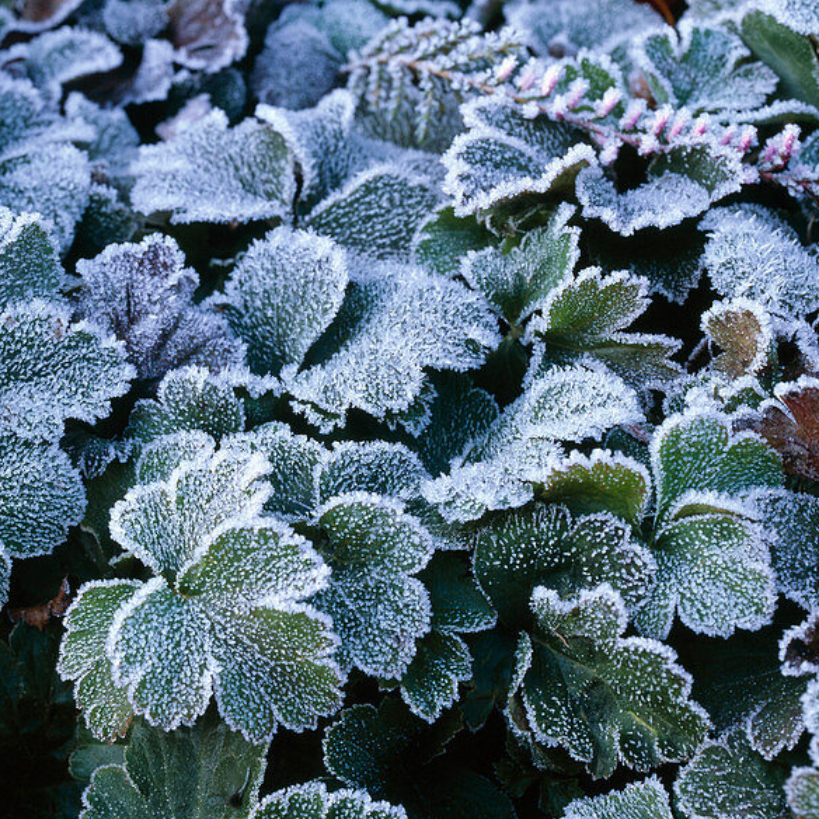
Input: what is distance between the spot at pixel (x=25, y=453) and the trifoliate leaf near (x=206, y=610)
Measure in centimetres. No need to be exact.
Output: 3
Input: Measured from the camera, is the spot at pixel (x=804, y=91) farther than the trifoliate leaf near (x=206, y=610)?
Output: yes
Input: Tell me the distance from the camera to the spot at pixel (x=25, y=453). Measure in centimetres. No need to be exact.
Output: 25
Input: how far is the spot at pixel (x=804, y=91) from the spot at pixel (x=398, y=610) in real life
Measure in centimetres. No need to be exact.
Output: 11
